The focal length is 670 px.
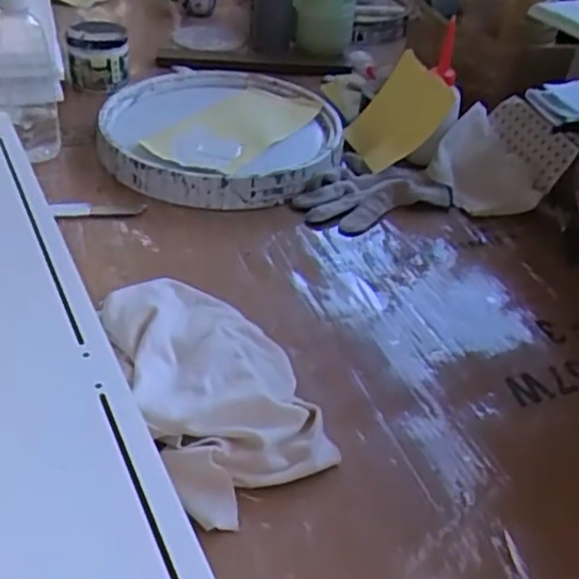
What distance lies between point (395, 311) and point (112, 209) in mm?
325

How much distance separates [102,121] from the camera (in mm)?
807

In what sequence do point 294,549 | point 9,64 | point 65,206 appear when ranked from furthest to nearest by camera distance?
point 9,64 > point 65,206 > point 294,549

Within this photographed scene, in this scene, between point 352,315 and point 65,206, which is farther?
point 65,206

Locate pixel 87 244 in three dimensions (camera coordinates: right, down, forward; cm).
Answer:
(-20.2, -4.5, 67.2)

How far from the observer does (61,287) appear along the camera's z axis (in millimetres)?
516

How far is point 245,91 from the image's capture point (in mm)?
898

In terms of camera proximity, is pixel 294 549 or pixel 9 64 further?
pixel 9 64

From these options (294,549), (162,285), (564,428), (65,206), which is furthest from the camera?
(65,206)

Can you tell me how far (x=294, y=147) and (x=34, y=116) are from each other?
0.31m

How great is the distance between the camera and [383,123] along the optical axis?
31.41 inches

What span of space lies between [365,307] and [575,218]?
26.2cm

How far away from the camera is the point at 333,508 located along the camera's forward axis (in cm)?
44.5

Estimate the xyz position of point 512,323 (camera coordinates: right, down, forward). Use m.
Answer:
(0.197, 0.030, 0.597)

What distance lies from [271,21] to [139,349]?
726 mm

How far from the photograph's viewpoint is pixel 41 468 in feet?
1.32

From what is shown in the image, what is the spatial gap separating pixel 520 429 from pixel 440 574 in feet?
0.47

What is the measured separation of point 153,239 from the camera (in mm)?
692

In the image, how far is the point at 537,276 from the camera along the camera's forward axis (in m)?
0.66

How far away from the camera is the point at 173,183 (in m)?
0.72

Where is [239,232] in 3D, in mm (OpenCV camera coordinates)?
(-53, -60, 713)

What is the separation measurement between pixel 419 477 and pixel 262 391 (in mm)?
124

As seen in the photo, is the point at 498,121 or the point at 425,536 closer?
the point at 425,536
